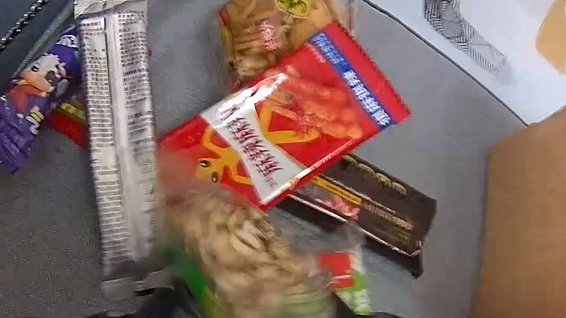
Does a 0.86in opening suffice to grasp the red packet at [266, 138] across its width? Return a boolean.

false

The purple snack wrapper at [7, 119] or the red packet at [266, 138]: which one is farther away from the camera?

Farther: the red packet

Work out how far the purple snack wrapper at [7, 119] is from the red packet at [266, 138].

The distance is about 122mm.

